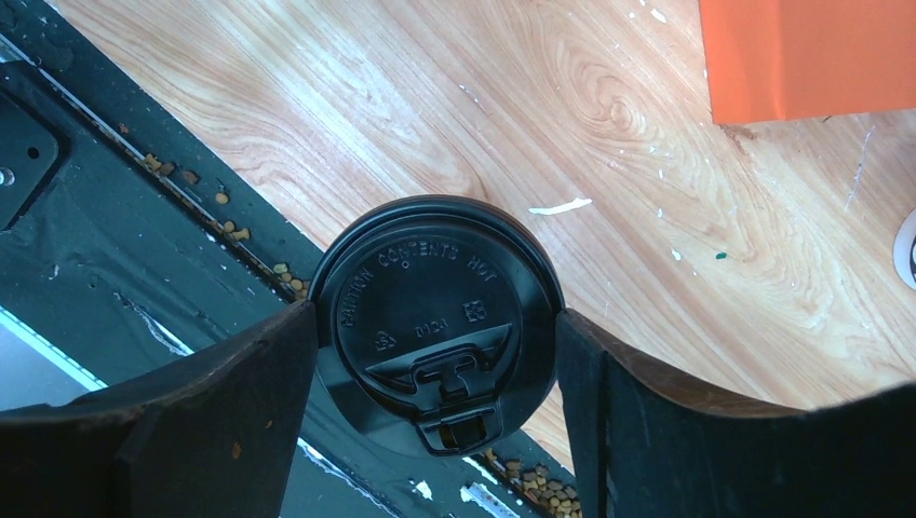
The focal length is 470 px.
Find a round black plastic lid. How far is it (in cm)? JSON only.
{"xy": [436, 297], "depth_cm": 14.2}
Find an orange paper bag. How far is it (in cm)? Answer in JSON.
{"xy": [809, 58], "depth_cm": 16.9}
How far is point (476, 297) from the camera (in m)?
0.14
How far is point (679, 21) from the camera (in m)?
0.23
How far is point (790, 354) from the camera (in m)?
0.27
